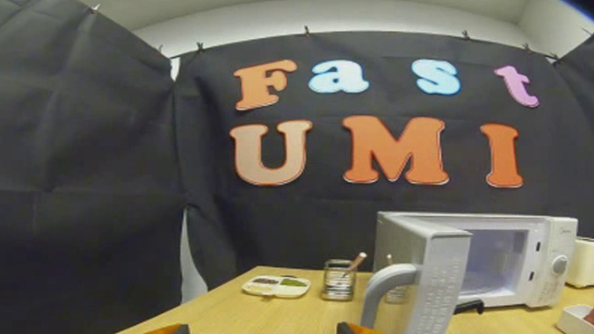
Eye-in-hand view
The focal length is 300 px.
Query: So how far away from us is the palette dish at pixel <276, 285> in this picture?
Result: 0.686 meters.
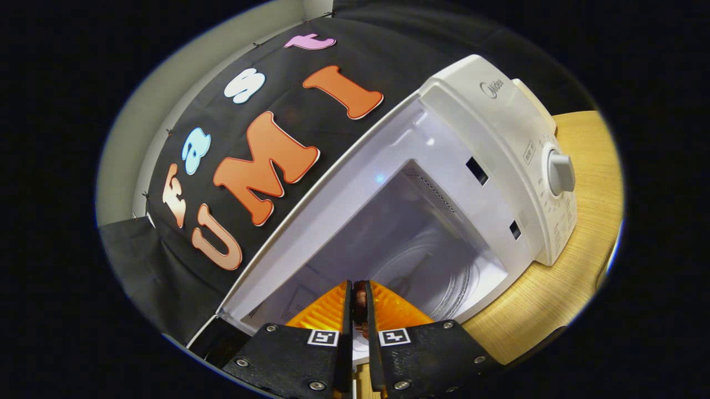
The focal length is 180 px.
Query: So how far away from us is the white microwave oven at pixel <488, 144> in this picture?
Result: 0.077 meters.
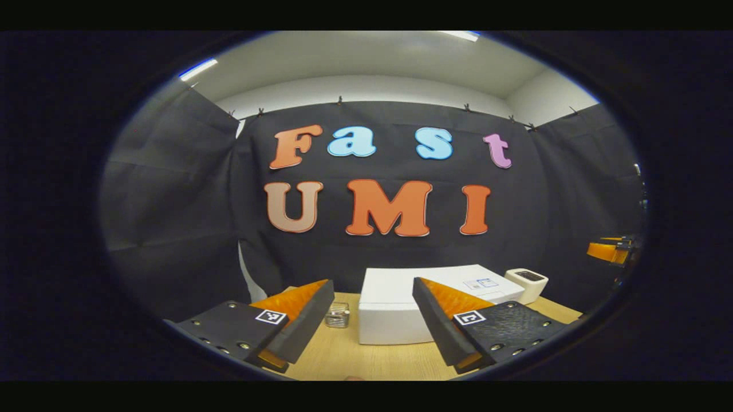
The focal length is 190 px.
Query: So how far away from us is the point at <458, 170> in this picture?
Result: 0.722 meters.
